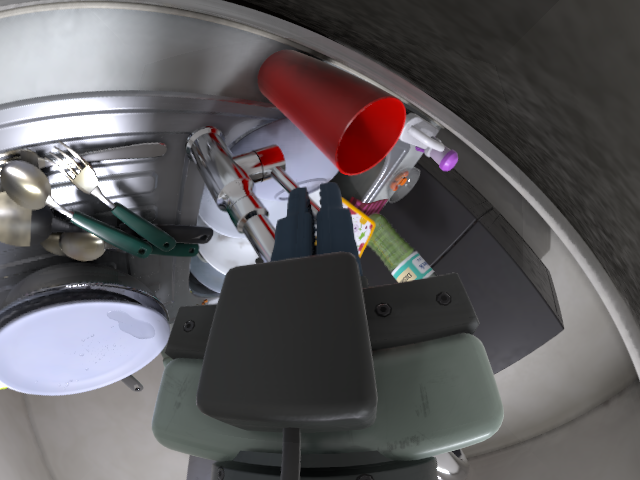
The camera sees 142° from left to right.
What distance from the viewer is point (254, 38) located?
17.2 centimetres

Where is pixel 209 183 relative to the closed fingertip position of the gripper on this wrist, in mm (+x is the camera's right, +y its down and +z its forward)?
(-87, -24, 35)

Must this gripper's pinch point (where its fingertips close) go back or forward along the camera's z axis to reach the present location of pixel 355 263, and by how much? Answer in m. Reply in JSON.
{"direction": "back", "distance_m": 0.102}

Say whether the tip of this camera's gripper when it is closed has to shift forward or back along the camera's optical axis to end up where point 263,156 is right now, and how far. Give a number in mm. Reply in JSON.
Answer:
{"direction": "forward", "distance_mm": 53}

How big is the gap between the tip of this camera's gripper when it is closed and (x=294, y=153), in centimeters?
13.1

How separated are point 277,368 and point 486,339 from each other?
2.578ft

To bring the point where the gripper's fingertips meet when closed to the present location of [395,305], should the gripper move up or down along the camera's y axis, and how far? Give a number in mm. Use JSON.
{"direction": "down", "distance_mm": 40}

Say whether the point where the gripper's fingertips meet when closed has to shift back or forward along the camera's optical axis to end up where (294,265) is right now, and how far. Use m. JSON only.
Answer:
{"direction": "back", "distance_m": 0.101}

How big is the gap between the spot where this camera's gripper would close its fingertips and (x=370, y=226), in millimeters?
472

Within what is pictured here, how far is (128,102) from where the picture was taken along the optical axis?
14.4 centimetres

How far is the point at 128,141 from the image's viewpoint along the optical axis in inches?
6.84

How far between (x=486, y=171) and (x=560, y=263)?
57.8 centimetres

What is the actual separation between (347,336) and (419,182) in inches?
28.23

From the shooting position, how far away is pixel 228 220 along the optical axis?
402 mm

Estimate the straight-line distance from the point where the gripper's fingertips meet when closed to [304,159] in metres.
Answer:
0.134

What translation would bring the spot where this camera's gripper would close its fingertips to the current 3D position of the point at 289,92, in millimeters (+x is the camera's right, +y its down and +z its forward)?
(-22, -91, 18)

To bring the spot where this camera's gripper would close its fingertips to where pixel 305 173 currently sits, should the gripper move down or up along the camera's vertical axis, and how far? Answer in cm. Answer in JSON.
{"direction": "up", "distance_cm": 5.4}

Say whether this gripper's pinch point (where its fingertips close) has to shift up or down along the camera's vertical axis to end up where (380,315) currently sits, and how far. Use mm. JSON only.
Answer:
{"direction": "down", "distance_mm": 42}

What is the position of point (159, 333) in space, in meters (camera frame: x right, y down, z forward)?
(-0.230, 0.134, 0.304)

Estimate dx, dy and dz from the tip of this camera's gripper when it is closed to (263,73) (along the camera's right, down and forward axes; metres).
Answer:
(-0.049, -0.128, 0.039)
